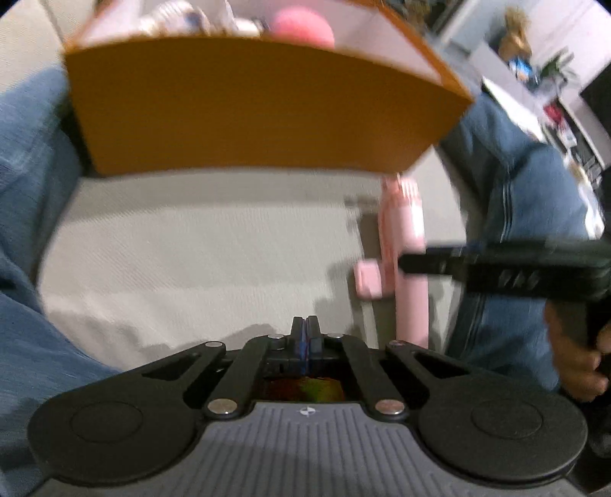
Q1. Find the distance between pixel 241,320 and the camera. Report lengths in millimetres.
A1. 190 millimetres

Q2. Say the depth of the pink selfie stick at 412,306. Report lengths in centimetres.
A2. 20.7 centimetres

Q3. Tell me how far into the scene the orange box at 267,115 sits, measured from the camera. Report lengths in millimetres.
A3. 179 millimetres

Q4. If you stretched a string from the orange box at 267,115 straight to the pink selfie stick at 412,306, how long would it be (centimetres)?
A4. 17.5 centimetres

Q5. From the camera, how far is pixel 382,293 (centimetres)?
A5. 22.3 centimetres

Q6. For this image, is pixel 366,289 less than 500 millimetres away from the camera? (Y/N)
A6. Y

